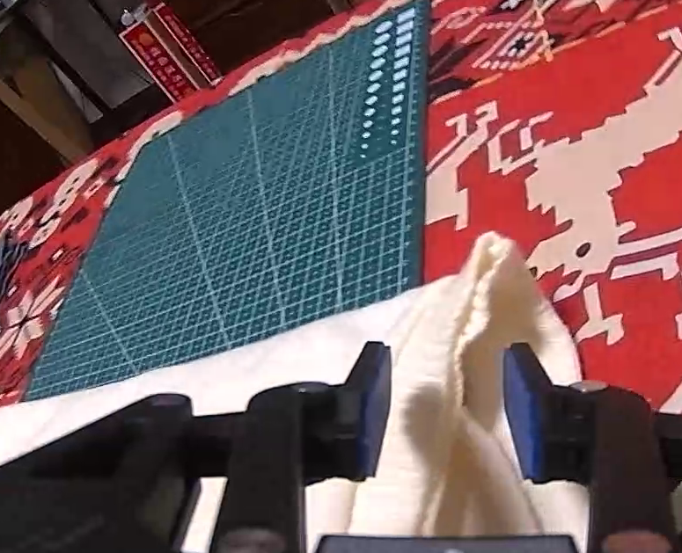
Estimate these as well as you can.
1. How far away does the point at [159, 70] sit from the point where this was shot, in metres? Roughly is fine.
2.11 metres
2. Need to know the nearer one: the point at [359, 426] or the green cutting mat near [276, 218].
The point at [359, 426]
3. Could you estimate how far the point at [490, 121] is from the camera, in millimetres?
301 millimetres
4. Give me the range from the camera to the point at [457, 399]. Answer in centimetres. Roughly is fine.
16 centimetres
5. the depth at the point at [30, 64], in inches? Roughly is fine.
97 inches
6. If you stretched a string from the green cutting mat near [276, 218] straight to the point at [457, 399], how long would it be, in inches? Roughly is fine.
8 inches
